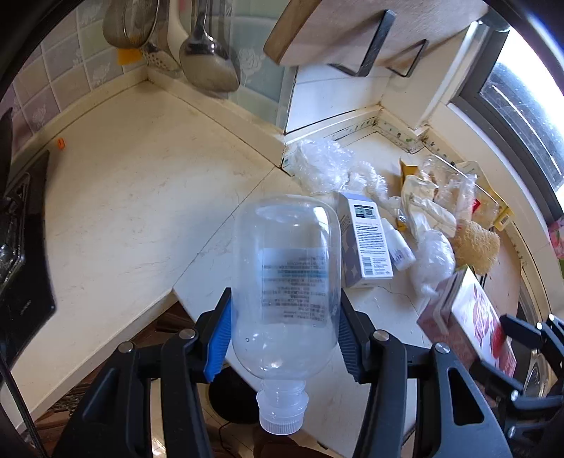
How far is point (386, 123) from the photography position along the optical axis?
0.340 meters

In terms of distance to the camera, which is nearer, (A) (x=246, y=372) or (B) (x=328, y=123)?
(A) (x=246, y=372)

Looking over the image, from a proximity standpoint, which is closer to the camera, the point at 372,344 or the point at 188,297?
the point at 372,344

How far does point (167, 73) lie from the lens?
295 mm

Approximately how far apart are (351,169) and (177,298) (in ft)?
0.835

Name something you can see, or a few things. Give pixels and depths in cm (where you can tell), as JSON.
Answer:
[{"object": "clear plastic bottle", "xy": [287, 282]}, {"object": "cream counter", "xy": [134, 197], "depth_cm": 21.6}, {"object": "window", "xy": [521, 98]}, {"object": "black hob", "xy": [21, 246]}, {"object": "ladle", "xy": [208, 59], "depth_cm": 18.7}]

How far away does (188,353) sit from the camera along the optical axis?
0.067 meters

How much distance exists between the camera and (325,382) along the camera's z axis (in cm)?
15.9

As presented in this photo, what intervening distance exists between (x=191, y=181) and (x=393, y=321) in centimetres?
27.3

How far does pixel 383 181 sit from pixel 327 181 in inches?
3.87

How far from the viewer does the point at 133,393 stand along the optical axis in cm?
4.4

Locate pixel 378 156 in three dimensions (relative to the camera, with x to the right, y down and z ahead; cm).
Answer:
(15.8, -13.3, 30.9)

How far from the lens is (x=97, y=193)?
211 millimetres

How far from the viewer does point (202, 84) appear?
0.754ft

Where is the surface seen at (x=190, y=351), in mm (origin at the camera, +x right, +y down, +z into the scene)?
(-34, 42, 69)

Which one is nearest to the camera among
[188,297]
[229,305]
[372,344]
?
[372,344]

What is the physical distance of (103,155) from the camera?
0.792 feet

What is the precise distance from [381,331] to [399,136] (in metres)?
0.394
